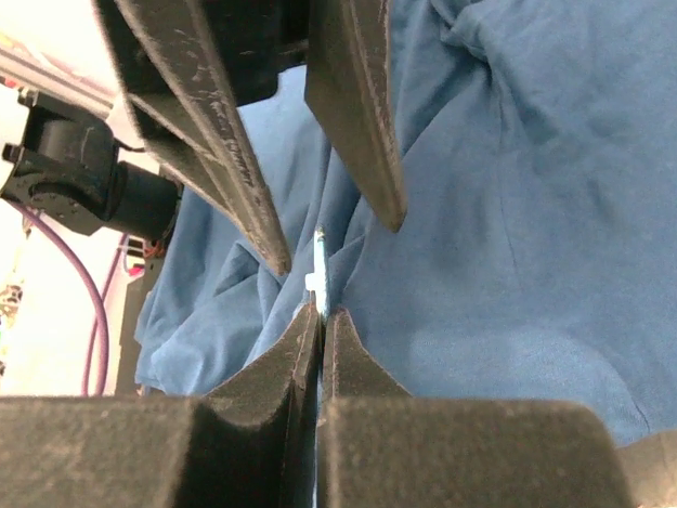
The lateral offset of the cloth seen at <578, 278> from the gripper fingertips is 10.7 cm to the right.
Along where the gripper points, the separation between its tips and the cloth seen at <578, 278> is 4.2 cm.
